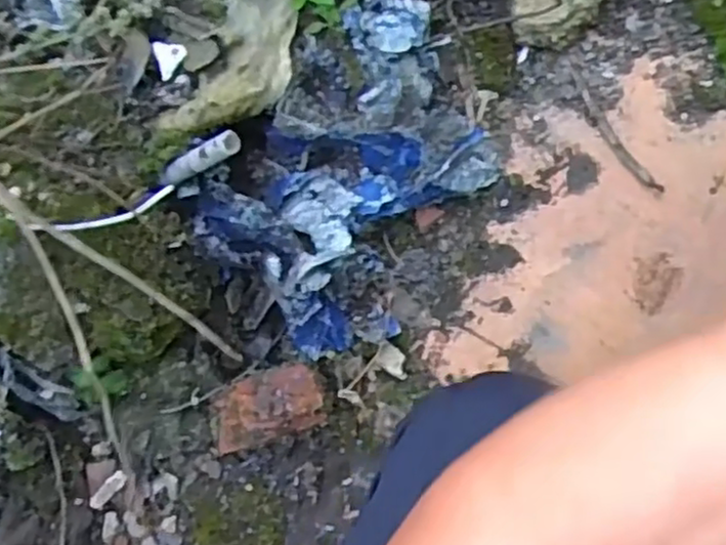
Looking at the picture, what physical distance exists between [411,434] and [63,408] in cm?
35.6

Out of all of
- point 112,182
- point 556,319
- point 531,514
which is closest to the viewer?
point 531,514

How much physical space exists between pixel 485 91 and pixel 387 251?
0.180m

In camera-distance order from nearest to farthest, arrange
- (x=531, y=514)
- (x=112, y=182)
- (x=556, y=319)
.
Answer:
1. (x=531, y=514)
2. (x=112, y=182)
3. (x=556, y=319)

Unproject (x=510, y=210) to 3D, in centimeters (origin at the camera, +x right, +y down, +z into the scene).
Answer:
(13.5, -5.7, 68.3)

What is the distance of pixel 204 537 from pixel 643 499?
0.524 metres

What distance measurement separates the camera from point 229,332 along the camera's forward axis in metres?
0.667

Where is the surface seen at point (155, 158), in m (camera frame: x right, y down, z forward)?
(-0.173, -0.095, 0.622)

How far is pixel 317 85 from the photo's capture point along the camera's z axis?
2.181 feet

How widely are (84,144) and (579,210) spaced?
428 mm

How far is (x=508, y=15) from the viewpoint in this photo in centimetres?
70.5

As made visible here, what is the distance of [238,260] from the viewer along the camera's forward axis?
611mm

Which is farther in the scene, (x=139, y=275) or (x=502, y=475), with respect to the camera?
(x=139, y=275)

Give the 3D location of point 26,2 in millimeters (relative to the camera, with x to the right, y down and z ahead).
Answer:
(-281, -225, 622)

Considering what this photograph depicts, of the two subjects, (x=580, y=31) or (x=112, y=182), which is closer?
(x=112, y=182)

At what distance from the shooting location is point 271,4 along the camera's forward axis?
0.656m

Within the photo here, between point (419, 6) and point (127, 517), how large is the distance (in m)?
0.545

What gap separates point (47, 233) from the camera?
57.0cm

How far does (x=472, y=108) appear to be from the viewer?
69.9 cm

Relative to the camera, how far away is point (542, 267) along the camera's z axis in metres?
0.672

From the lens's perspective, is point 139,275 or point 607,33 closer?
point 139,275

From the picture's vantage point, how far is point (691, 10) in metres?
0.683

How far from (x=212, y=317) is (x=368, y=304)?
143 millimetres
